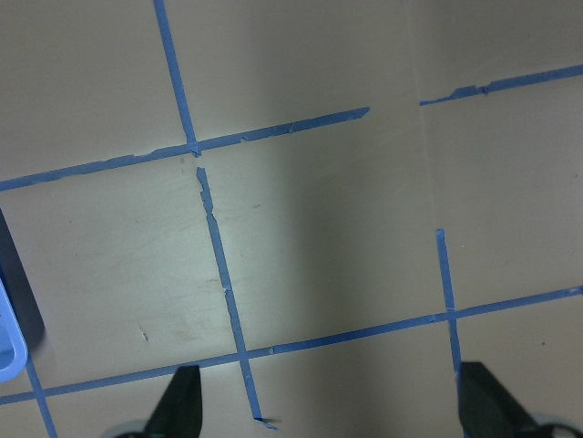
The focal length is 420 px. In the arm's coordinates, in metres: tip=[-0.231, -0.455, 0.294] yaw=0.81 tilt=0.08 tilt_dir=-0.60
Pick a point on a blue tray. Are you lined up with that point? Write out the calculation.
Blue tray: at (13, 346)
Where the gripper would land: (302, 223)
Gap right in the image ≈ -0.308 m
Gap up in the image ≈ -0.125 m
Image right, in the arm's axes = (cos(yaw), sin(yaw)) = (cos(0.81), sin(0.81)) = (0.689, 0.724)
Image up, in the arm's axes = (-sin(yaw), cos(yaw)) = (-0.724, 0.689)
Move = gap right × image right + gap up × image up = -0.308 × (0.689, 0.724) + (-0.125) × (-0.724, 0.689) = (-0.122, -0.309) m
New position = tip + move = (-0.231, -0.455) + (-0.122, -0.309) = (-0.353, -0.764) m
Distance to move = √((-0.122)² + (-0.309)²) = 0.332 m
Lined up (within 0.02 m)? 0.332 ≥ 0.02, so no
